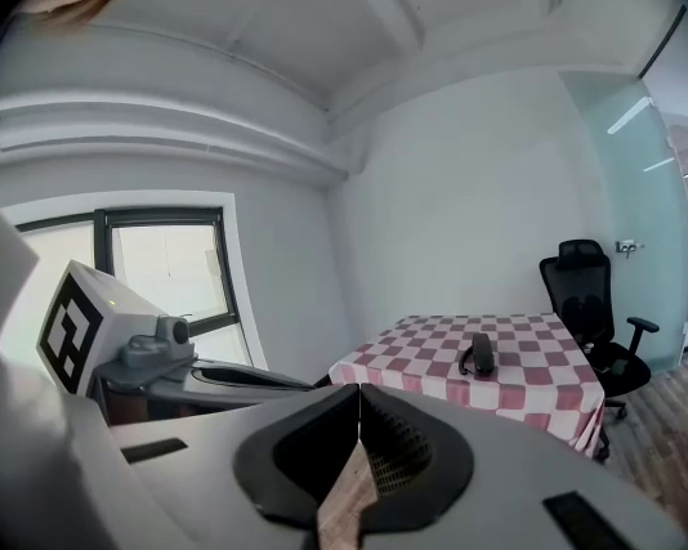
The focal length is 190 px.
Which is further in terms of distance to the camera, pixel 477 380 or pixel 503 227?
pixel 503 227

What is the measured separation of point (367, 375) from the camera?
0.616 meters

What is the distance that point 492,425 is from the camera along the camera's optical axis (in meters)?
0.045

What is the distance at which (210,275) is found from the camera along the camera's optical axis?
4.580ft

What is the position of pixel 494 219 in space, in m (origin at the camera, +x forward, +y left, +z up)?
(1.150, -1.067, 0.416)

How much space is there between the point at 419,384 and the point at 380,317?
1.374m

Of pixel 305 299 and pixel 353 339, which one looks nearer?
pixel 305 299

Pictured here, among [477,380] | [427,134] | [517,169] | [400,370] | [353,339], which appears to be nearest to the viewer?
[477,380]

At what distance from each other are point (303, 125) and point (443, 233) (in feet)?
5.738

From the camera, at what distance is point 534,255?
100.0 centimetres

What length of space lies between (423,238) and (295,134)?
1249 mm

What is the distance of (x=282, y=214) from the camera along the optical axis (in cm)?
161.5

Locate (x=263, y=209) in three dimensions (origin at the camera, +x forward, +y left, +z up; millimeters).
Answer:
(1473, 642, 524)

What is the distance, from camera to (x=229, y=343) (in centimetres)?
143.8

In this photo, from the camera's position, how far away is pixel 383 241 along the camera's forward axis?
1732 millimetres

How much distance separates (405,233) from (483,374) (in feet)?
4.428

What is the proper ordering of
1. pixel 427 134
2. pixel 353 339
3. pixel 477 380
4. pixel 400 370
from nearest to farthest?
pixel 477 380 < pixel 400 370 < pixel 427 134 < pixel 353 339

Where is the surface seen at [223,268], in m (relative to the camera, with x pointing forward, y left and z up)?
(1.438, 0.960, 0.059)

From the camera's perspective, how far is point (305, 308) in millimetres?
1685

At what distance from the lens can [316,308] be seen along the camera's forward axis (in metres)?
1.778

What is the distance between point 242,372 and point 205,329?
4.830 ft

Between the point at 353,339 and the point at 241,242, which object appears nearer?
the point at 241,242

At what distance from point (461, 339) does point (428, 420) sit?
0.756 meters
